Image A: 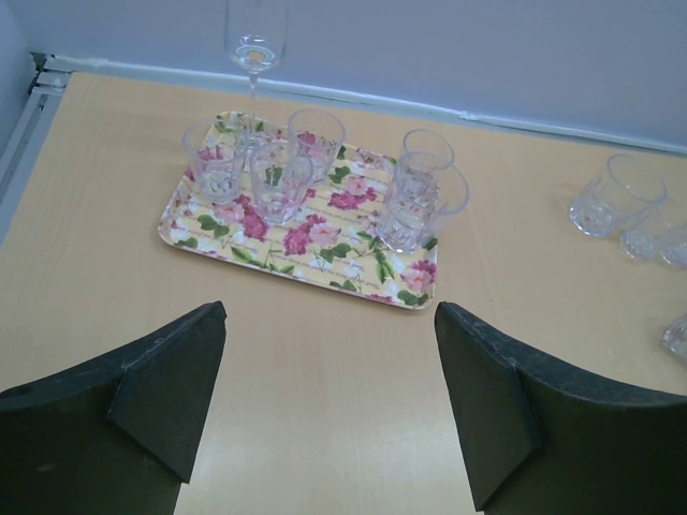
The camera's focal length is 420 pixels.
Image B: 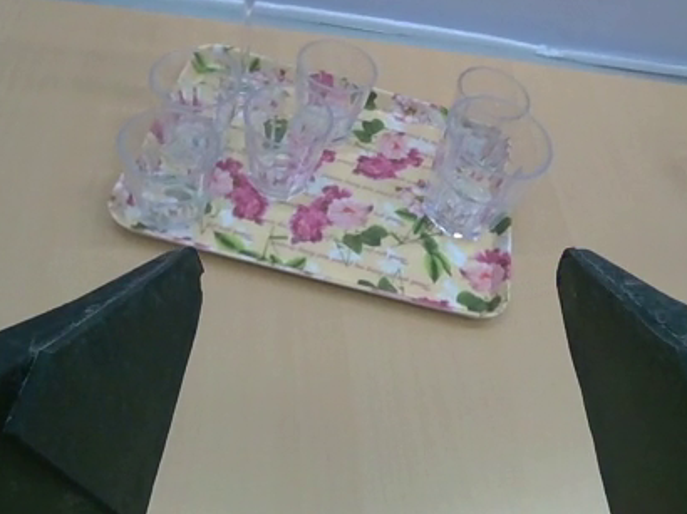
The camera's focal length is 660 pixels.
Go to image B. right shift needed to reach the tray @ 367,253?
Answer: no
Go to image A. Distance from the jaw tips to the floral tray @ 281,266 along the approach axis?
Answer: 19.3 centimetres
